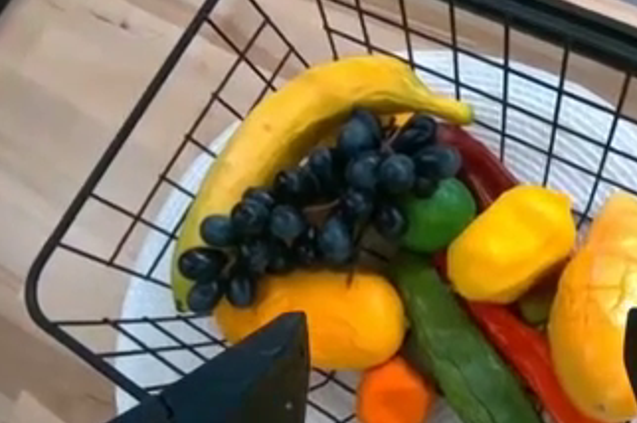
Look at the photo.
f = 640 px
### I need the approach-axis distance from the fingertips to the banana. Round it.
25 cm.

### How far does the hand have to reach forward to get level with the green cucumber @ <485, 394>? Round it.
18 cm.

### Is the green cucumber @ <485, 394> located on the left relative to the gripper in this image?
Nope.

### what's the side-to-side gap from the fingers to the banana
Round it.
Left: 3 cm.

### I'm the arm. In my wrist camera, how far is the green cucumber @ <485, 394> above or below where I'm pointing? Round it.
Down: 14 cm.

